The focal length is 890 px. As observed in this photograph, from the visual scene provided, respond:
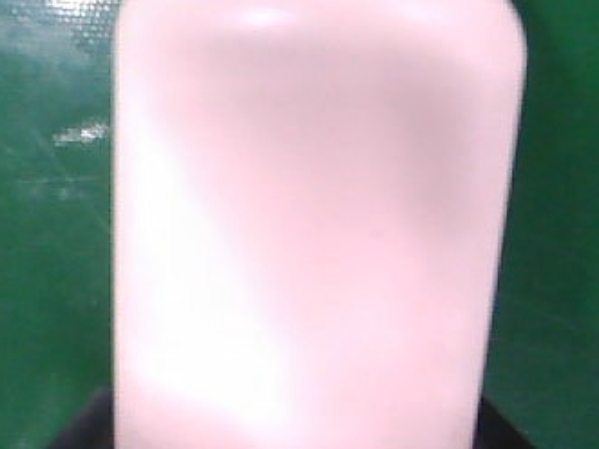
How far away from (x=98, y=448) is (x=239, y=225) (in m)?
0.03

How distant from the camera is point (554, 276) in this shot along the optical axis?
16.0cm

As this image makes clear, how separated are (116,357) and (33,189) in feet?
0.19

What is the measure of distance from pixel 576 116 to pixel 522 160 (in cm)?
1.1

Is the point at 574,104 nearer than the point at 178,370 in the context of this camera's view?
No

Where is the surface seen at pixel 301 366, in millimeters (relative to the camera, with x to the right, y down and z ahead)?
(0, 16, 98)

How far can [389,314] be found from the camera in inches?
3.86

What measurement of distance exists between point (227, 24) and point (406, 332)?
3.8 cm

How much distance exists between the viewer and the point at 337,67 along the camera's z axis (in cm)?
9.1

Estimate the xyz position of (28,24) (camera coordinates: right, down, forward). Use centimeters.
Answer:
(-4.5, -3.3, 14.8)

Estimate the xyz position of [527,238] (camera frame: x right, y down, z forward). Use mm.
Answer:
(40, 2, 158)

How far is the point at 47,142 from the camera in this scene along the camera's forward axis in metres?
0.15

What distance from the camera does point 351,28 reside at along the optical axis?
0.296 feet

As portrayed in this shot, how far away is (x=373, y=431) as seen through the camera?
0.10m

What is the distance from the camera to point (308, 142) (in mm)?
93

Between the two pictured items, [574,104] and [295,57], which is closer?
[295,57]

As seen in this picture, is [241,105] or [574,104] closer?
[241,105]

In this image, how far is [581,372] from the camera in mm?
166

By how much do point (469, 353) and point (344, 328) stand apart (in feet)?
0.06

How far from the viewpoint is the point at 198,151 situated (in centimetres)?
9.3
